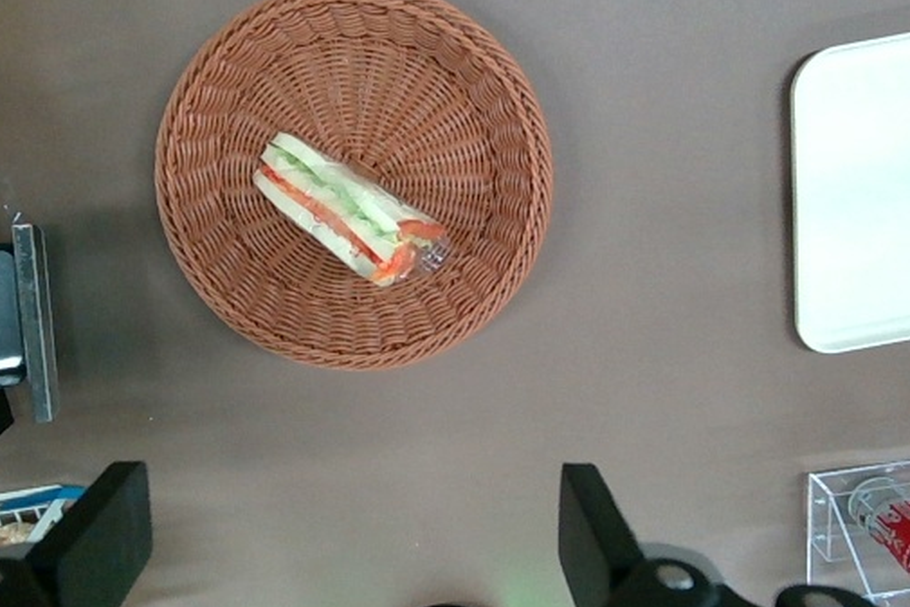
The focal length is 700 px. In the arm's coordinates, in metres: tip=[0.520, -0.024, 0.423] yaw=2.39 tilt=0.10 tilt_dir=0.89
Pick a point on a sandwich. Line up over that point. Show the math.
Sandwich: pixel (348, 211)
Where the gripper would land: (387, 201)
Error right in the picture ≈ -0.026 m
Error up in the picture ≈ -0.005 m
Picture right, in the arm's axes = (cos(yaw), sin(yaw)) = (cos(2.39), sin(2.39)) = (-0.731, 0.683)
Picture up, in the arm's axes = (-sin(yaw), cos(yaw)) = (-0.683, -0.731)
Move = error right × picture right + error up × picture up = -0.026 × (-0.731, 0.683) + (-0.005) × (-0.683, -0.731) = (0.022, -0.014) m
Goal = tip + move = (0.520, -0.024) + (0.022, -0.014) = (0.542, -0.038) m
Distance to move = √(0.022² + (-0.014)²) = 0.026 m
Lined up to begin with (within 0.02 m)? 0.026 ≥ 0.02, so no
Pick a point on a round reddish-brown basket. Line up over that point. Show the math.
Round reddish-brown basket: pixel (209, 80)
Where the gripper would land: (387, 201)
Error right in the picture ≈ -0.126 m
Error up in the picture ≈ 0.082 m
Picture right, in the arm's axes = (cos(yaw), sin(yaw)) = (cos(2.39), sin(2.39)) = (-0.731, 0.683)
Picture up, in the arm's axes = (-sin(yaw), cos(yaw)) = (-0.683, -0.731)
Move = error right × picture right + error up × picture up = -0.126 × (-0.731, 0.683) + 0.082 × (-0.683, -0.731) = (0.036, -0.146) m
Goal = tip + move = (0.520, -0.024) + (0.036, -0.146) = (0.556, -0.170) m
Distance to move = √(0.036² + (-0.146)²) = 0.150 m
Lined up to begin with (within 0.02 m)? 0.150 ≥ 0.02, so no
